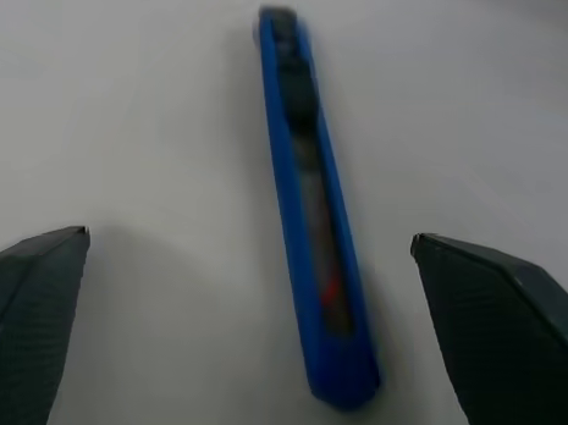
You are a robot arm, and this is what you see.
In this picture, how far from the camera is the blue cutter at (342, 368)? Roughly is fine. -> About 10 cm
